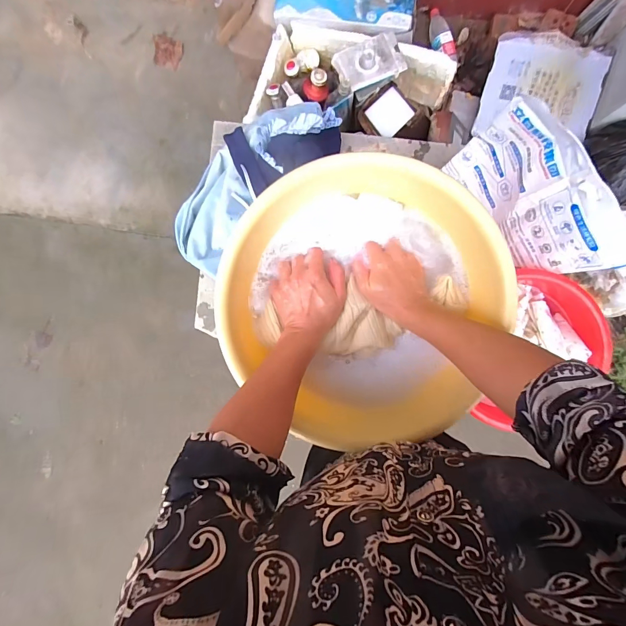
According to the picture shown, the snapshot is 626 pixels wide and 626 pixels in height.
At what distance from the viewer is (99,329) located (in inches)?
56.96

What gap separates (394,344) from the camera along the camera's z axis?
0.537 m

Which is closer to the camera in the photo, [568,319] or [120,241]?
[568,319]

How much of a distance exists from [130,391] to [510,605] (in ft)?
4.965

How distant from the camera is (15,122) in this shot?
1.554m

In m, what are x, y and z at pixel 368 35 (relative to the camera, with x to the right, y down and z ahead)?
(0.175, -0.870, 1.104)

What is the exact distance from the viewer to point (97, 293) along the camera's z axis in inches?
57.04

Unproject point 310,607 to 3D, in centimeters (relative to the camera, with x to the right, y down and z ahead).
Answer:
(-0.1, 16.3, 19.5)

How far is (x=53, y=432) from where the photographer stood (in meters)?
1.421

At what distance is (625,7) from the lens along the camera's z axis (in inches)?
44.77

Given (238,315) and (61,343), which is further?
(61,343)

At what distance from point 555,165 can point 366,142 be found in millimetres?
495

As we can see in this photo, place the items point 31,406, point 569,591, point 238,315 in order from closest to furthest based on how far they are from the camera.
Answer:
point 569,591
point 238,315
point 31,406

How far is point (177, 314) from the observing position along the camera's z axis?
1.435m

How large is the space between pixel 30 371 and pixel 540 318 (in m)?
1.779

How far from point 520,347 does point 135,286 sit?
4.678 ft

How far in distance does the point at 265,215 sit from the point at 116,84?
1552 millimetres

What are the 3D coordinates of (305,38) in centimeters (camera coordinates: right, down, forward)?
(-2.6, -91.8, 117.7)

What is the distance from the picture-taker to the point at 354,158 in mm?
471

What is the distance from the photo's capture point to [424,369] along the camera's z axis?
530mm

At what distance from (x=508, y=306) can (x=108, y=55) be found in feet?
6.270

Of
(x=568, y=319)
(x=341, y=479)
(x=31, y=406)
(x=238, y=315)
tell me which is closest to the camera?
(x=341, y=479)
